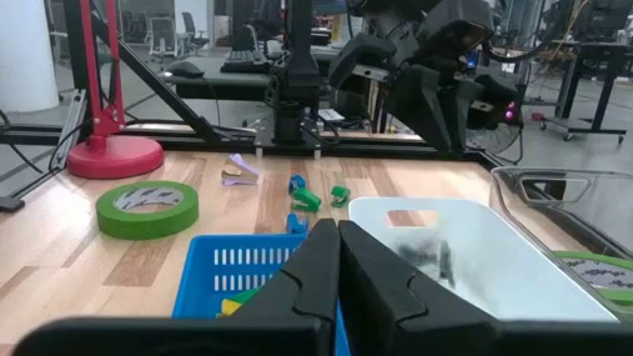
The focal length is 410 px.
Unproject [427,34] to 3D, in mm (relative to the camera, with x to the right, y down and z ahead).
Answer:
(106, -138, 389)

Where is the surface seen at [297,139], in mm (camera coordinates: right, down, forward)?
(-36, -72, 753)

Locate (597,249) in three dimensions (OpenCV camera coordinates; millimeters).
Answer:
(324, 82, 480)

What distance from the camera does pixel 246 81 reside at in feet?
3.702

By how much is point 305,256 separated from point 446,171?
26.57 inches

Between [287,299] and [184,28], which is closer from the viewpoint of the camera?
[287,299]

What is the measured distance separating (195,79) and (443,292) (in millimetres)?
1139

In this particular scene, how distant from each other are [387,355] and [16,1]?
413.1 cm

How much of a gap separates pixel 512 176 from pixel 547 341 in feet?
1.489

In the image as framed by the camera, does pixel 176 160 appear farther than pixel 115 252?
Yes

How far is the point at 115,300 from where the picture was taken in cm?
35.3

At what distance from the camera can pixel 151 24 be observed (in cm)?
381.0

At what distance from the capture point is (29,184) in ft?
1.820

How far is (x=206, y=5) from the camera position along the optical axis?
12.639 ft

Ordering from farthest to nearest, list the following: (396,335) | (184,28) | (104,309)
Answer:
(184,28)
(104,309)
(396,335)

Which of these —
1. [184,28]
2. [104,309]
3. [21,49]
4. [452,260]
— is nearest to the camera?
[104,309]

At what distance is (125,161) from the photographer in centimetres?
60.3

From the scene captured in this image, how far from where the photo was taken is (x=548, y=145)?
11.985 feet

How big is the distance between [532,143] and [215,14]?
124.22 inches

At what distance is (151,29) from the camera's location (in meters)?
3.826

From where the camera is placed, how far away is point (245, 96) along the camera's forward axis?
1.139m

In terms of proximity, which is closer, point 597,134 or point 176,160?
point 176,160

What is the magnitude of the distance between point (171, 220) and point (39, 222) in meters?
0.162
